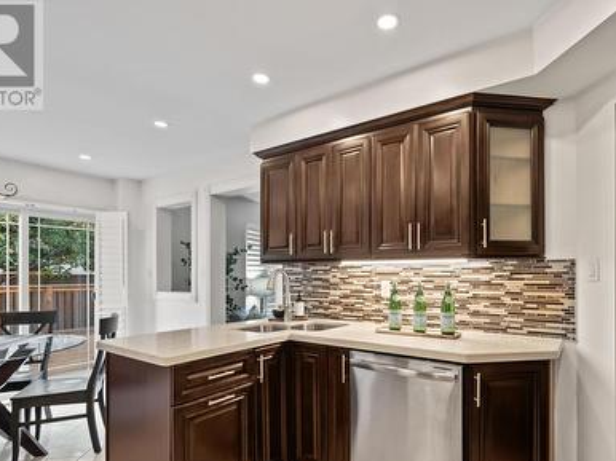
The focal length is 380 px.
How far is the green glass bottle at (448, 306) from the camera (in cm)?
230.5
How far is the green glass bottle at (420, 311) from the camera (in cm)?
240.4
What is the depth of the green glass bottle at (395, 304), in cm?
253.3
